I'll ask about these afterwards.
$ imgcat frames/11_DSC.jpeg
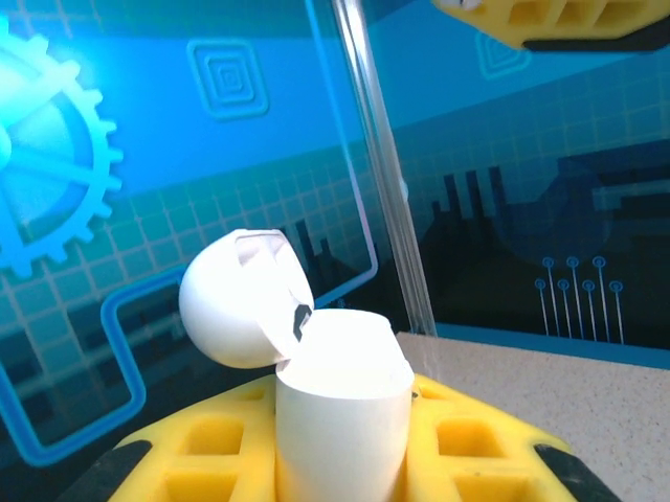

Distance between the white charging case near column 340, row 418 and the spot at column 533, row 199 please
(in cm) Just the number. 68.2
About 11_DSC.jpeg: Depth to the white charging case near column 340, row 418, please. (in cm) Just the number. 5.3
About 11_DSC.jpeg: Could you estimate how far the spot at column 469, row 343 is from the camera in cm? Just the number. 73.6
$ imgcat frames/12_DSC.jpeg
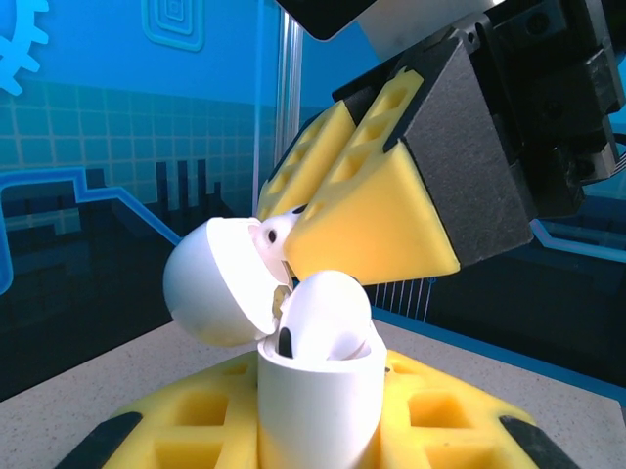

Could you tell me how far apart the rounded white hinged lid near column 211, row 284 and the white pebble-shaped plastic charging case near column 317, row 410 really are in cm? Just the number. 3.0
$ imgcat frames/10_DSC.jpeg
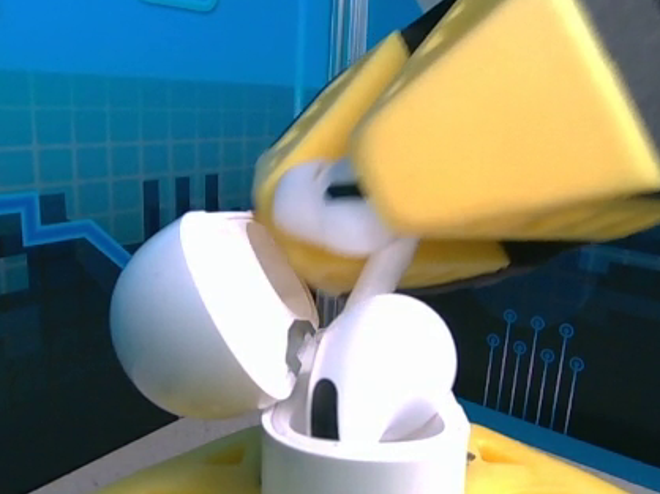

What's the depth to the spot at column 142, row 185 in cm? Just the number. 66.0
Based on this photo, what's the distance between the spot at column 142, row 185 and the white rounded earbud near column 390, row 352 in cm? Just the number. 63.7
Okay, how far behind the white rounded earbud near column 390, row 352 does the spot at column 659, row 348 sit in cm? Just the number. 62.3
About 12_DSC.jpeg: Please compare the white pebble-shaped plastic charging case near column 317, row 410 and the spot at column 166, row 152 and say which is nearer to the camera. white pebble-shaped plastic charging case near column 317, row 410
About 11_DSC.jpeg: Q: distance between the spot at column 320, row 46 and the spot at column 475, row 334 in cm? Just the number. 61.2
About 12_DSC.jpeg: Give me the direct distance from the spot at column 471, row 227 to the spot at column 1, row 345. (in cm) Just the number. 60.5
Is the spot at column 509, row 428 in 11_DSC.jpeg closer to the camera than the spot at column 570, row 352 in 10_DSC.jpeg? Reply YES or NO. YES.
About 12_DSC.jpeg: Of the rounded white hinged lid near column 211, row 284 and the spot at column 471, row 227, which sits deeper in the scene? spot at column 471, row 227
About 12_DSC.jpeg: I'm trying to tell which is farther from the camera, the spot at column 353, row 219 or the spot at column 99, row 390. spot at column 99, row 390
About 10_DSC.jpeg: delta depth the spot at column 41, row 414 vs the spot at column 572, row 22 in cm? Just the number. 53.6
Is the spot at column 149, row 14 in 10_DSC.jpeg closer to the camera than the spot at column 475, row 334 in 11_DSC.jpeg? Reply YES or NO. YES.
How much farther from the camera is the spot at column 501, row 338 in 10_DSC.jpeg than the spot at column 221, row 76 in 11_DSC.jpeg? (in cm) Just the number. 20.0
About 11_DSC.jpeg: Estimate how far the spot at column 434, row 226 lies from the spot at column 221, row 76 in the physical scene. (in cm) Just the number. 46.3
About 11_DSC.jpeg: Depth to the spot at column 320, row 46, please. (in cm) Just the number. 73.5
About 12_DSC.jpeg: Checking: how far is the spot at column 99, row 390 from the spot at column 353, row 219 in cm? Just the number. 57.2
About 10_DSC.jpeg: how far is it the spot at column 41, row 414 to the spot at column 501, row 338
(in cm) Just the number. 54.5
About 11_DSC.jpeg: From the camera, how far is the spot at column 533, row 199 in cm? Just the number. 64.8
